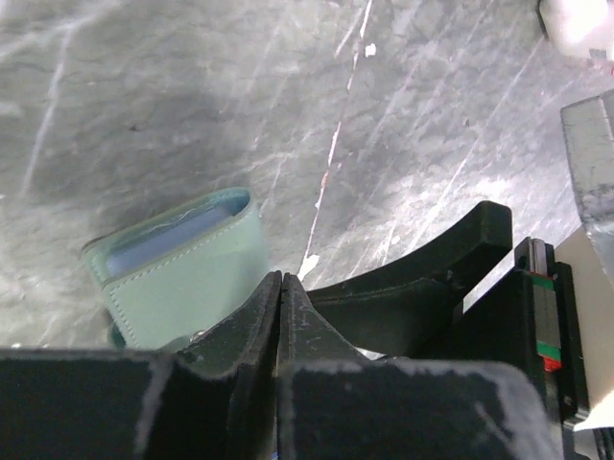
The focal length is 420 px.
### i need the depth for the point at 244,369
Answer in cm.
approx. 6.7 centimetres

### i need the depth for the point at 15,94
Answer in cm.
approx. 12.8 centimetres

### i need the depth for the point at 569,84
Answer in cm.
approx. 35.4 centimetres

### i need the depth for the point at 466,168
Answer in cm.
approx. 31.8 centimetres

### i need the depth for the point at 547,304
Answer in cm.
approx. 12.3 centimetres

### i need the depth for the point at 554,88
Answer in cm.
approx. 34.2 centimetres

